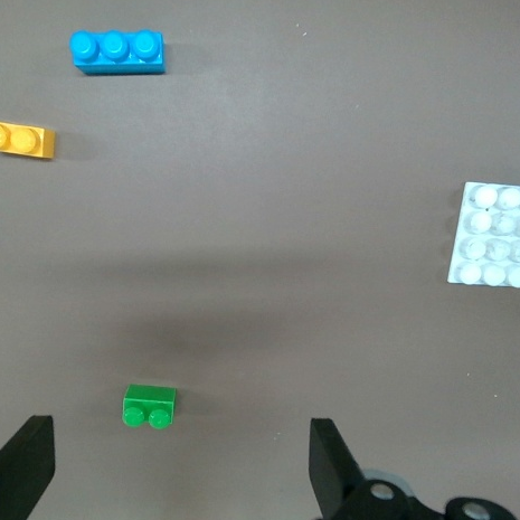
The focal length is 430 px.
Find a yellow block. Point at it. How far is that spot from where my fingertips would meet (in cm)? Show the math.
Where the fingertips would meet: pixel (184, 427), depth ≈ 16.4 cm
Yellow block: pixel (8, 138), depth ≈ 45.7 cm
Ahead = object depth − fingertip depth = 45.7 − 16.4 = 29.3 cm
Right of the fingertips ≈ -20.5 cm
Down from the fingertips ≈ -19.5 cm
Straight-line distance = √(ahead² + right² + down²) = √(29.3² + (-20.5)² + (-19.5)²) = 40.7 cm
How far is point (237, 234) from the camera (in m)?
0.53
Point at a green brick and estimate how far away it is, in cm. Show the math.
Pixel: (149, 404)
Opposite edges: (123, 404), (174, 409)
Size in the image = √((174 − 123)² + (409 − 404)²) = 51 px
Physical size ≈ 6.4 cm
Distance from the camera = focal length × physical size / size in the image = 430 × 6.4 / 51 = 54.0 cm
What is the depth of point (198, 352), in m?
0.56
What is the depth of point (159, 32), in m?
0.44
